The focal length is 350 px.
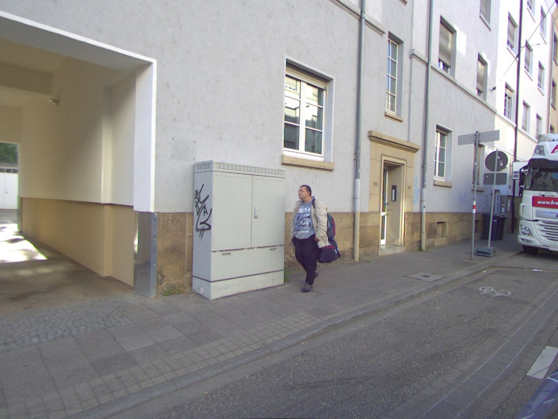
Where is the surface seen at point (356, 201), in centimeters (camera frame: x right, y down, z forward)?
(178, -18, 790)

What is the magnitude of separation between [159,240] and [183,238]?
13.8 inches

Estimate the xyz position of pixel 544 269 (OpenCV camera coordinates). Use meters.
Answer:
(6.23, 1.35, 8.11)

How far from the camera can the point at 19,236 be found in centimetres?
1059

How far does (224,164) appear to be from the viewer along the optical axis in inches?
191

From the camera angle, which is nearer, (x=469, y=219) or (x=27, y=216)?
(x=27, y=216)

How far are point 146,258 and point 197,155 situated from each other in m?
1.58

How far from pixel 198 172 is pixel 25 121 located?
9.67 metres

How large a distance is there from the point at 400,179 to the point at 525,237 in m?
4.51

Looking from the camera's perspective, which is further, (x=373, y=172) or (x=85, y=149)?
(x=373, y=172)

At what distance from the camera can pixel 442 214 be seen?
11441mm

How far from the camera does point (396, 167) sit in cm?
975

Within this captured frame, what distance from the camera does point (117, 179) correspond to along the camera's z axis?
18.4 ft

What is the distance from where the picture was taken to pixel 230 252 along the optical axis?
493 centimetres

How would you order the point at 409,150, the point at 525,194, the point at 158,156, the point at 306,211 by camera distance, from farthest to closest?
the point at 525,194
the point at 409,150
the point at 306,211
the point at 158,156

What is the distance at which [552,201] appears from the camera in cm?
999

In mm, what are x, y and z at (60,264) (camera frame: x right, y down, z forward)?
(-4201, 1008, 6694)

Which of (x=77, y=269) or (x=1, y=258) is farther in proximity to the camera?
(x=1, y=258)

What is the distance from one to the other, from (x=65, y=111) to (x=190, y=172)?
14.4 ft

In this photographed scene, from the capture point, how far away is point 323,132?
738cm

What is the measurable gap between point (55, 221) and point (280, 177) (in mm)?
6355

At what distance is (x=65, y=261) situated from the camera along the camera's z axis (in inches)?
273

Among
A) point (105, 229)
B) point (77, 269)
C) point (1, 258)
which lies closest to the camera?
point (105, 229)
